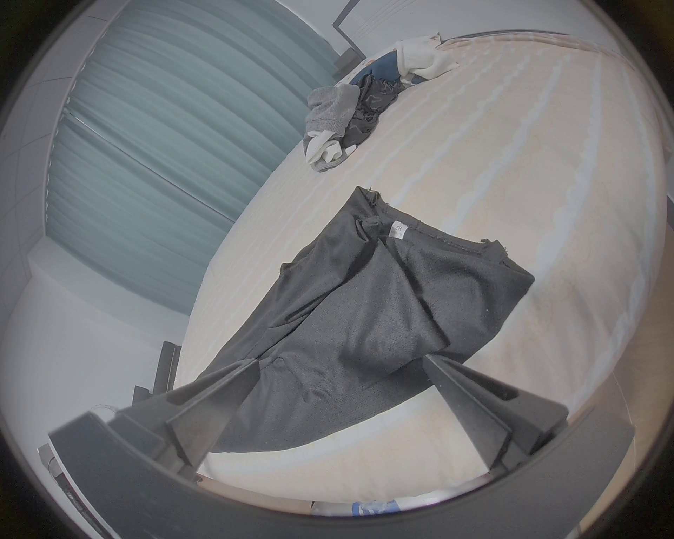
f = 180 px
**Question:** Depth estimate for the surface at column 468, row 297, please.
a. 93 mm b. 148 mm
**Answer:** a. 93 mm

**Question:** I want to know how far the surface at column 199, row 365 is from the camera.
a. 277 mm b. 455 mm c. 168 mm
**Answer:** b. 455 mm

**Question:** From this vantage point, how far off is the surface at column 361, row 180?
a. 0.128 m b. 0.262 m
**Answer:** b. 0.262 m

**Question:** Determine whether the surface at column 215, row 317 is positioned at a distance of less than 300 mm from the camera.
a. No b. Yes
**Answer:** a. No

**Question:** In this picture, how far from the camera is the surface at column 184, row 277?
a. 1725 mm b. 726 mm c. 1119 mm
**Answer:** a. 1725 mm

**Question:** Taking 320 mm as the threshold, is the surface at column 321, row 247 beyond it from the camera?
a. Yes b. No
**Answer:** b. No

